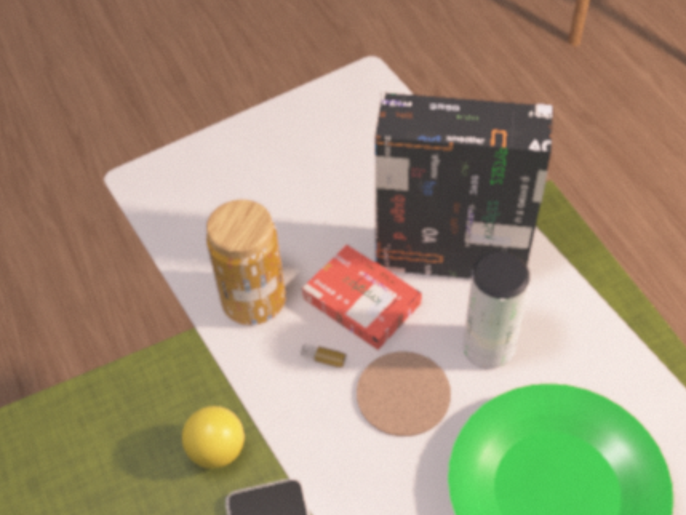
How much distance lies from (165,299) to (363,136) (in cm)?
81.5

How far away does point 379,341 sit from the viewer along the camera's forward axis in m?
0.995

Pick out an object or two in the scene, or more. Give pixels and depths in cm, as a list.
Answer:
- jar (245, 261): 93.5 cm
- box (362, 296): 101.9 cm
- can (494, 309): 89.9 cm
- coaster (403, 394): 97.2 cm

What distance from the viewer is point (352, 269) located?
3.410 feet

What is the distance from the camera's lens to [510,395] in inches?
37.33

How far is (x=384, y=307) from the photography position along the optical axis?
101.0cm

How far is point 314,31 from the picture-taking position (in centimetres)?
230.7

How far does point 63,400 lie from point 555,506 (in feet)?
1.596

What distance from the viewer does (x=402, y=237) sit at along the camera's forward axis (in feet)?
3.318

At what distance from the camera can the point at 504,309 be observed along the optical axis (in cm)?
89.8

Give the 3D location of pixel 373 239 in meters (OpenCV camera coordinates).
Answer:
(0.034, -0.020, 1.090)

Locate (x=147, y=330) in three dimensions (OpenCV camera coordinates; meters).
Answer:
(-0.360, 0.135, 1.838)

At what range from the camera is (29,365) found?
5.911 feet
